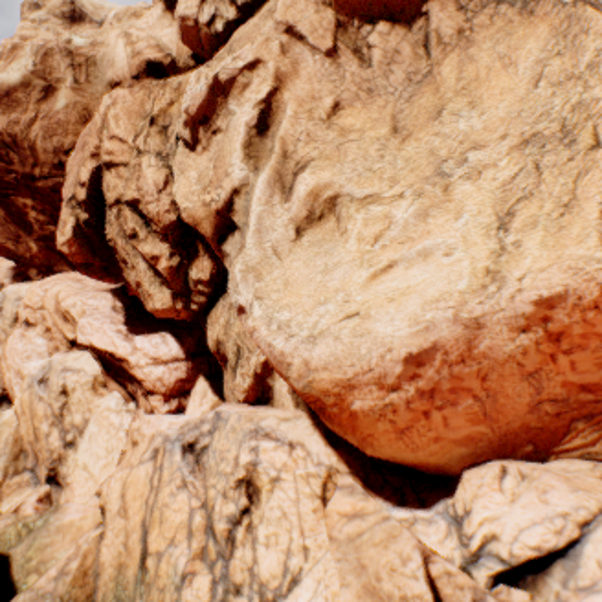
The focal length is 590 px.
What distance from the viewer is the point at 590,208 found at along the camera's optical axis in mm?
14595

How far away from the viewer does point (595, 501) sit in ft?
45.9

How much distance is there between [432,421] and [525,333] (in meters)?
2.84

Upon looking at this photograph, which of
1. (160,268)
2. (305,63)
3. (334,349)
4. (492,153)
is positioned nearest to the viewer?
(334,349)

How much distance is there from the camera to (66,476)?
2750 cm

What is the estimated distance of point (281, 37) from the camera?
56.2ft

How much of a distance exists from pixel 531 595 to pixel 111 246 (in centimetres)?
1727

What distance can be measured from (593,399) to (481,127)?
24.2 ft

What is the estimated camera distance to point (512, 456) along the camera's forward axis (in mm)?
16220

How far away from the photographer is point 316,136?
16669mm

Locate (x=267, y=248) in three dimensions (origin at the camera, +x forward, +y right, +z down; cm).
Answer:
(1496, -92, -138)

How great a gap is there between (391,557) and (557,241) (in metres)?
7.82

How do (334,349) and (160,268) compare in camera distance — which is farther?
(160,268)

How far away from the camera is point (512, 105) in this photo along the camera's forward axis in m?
16.9

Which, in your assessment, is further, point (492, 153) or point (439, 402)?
point (492, 153)

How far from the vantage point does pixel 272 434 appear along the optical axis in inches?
656

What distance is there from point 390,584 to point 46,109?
89.3ft

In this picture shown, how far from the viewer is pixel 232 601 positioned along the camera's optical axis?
48.8 feet

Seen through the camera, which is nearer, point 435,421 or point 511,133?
point 435,421

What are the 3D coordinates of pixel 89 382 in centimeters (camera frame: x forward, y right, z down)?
(2770, -1017, 380)

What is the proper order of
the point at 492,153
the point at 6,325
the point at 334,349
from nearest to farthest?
the point at 334,349 → the point at 492,153 → the point at 6,325

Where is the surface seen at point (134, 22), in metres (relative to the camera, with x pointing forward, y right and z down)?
(26.98, -8.34, -14.00)

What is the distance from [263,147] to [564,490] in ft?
35.4
